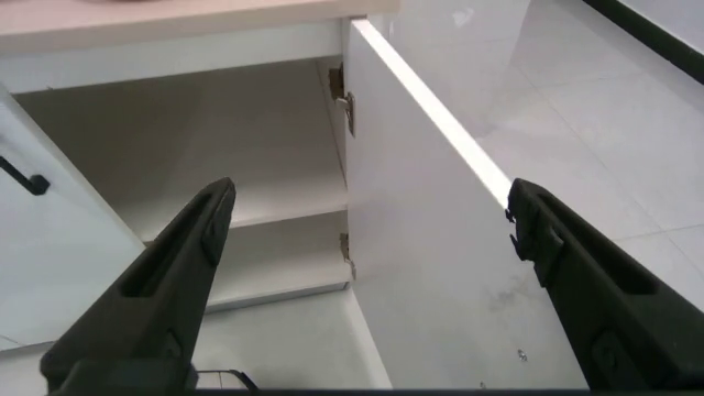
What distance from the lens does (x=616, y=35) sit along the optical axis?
5.535 ft

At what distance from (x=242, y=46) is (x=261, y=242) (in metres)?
0.621

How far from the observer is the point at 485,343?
0.263 m

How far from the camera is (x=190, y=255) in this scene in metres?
0.087

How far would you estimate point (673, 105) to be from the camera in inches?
55.02

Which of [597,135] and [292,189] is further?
[597,135]

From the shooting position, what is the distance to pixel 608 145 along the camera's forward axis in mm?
1279

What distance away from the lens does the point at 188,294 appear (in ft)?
0.279

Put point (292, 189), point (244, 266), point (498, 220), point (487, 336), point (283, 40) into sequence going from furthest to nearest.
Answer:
1. point (244, 266)
2. point (292, 189)
3. point (283, 40)
4. point (487, 336)
5. point (498, 220)

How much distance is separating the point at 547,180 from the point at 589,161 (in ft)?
0.654

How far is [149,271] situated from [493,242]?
0.183 meters

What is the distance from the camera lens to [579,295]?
86 millimetres

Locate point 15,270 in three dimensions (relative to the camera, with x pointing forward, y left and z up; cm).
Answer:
(58.8, 55.0, -12.2)

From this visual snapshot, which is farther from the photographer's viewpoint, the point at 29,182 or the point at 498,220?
the point at 29,182

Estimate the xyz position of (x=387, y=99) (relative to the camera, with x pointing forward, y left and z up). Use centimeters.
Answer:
(31.6, -3.4, 8.6)

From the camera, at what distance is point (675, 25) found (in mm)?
1479

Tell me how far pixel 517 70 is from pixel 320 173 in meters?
1.269

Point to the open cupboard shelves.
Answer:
[242, 193]
